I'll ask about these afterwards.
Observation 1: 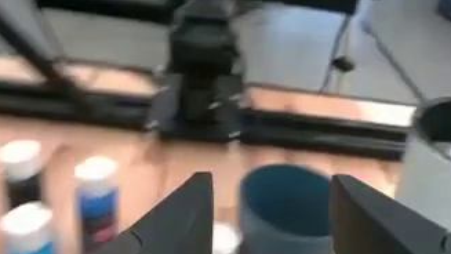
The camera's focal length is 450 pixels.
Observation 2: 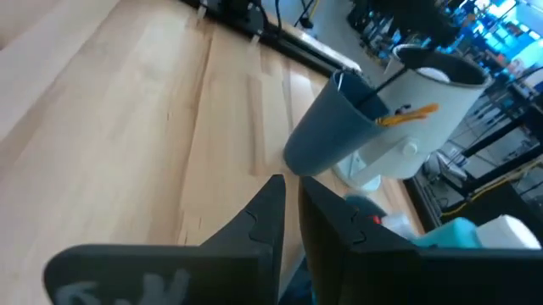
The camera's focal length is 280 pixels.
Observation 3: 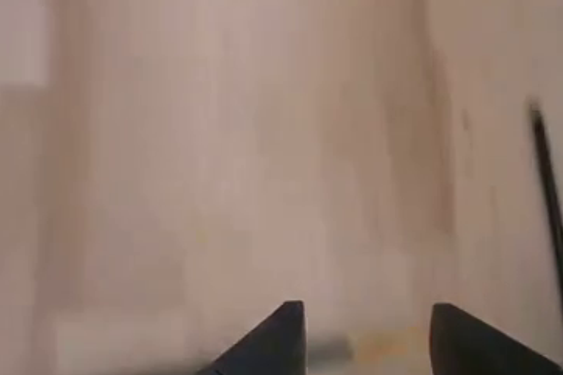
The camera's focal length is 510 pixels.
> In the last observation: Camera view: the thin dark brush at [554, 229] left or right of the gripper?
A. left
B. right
B
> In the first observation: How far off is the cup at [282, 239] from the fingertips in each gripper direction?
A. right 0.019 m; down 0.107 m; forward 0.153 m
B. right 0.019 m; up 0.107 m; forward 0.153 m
A
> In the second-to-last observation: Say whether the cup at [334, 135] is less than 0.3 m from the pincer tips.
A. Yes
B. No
A
